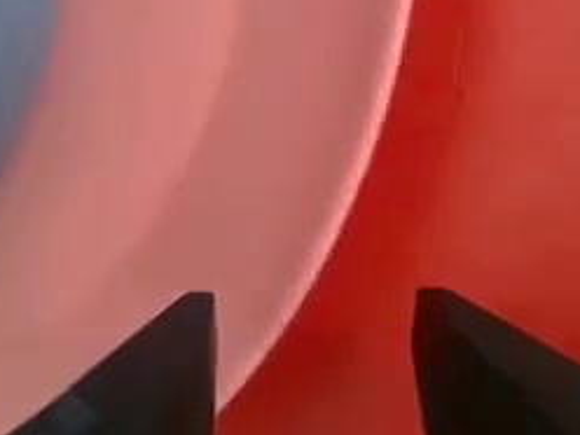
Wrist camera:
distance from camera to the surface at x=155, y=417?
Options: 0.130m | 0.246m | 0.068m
0.068m
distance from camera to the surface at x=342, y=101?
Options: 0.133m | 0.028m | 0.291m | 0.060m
0.133m
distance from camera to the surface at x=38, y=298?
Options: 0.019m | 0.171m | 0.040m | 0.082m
0.171m
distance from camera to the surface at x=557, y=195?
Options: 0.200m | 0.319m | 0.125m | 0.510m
0.125m
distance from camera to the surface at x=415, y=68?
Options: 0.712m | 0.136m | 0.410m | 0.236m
0.136m
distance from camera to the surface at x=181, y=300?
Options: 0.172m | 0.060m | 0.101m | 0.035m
0.101m
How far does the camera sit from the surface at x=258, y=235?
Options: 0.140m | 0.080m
0.140m
